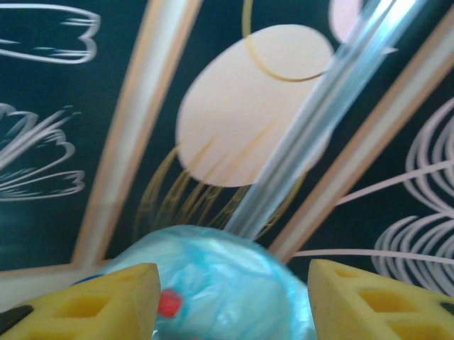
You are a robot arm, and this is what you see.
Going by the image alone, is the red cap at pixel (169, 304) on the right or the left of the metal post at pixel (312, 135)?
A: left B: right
A: left

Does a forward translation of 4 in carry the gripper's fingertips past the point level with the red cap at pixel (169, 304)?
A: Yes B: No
B: No

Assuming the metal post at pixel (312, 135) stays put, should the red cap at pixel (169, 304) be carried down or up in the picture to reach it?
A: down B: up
B: up

